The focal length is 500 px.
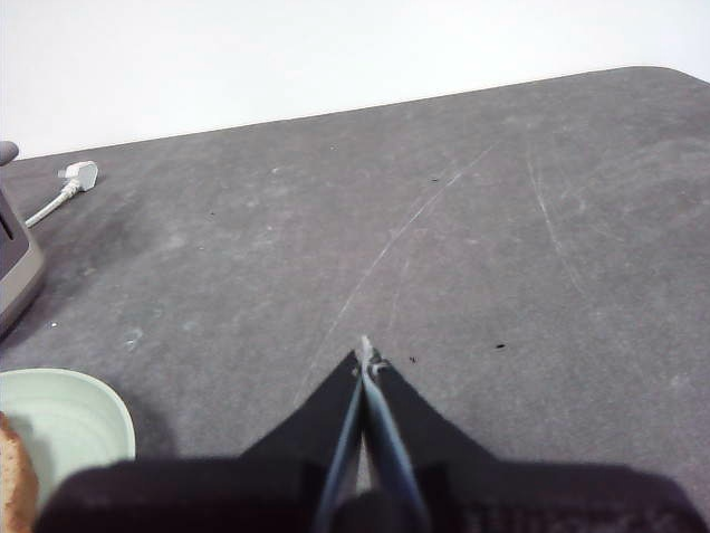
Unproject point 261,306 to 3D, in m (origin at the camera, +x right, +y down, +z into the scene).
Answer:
(-0.068, 0.029, 0.366)

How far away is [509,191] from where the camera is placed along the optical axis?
0.46 m

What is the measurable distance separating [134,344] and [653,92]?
0.66 m

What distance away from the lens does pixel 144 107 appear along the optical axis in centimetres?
74.1

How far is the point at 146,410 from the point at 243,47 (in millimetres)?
561

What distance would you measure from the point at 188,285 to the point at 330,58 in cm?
44.9

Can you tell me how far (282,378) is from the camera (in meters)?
0.30

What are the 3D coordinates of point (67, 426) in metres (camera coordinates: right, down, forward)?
(-0.161, 0.090, 0.287)

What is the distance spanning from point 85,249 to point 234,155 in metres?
0.23

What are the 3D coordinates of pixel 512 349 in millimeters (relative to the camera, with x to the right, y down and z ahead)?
(93, 49, 296)

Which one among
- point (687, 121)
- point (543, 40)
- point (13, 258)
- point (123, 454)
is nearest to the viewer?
point (123, 454)

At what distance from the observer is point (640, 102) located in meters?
0.61

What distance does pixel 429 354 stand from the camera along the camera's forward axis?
0.991 ft

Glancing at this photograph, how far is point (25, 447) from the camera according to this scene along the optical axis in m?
0.28

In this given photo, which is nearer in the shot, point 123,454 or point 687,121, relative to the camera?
point 123,454

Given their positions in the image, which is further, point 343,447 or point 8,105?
point 8,105

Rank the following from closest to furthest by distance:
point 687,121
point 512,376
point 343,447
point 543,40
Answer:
point 343,447 → point 512,376 → point 687,121 → point 543,40

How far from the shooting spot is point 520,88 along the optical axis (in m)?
0.73

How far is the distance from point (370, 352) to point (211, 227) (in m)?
0.39

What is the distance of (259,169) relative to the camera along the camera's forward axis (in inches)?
23.41

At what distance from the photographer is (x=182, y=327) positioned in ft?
1.18

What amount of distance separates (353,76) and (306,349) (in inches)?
20.58

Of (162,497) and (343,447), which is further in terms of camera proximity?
(343,447)
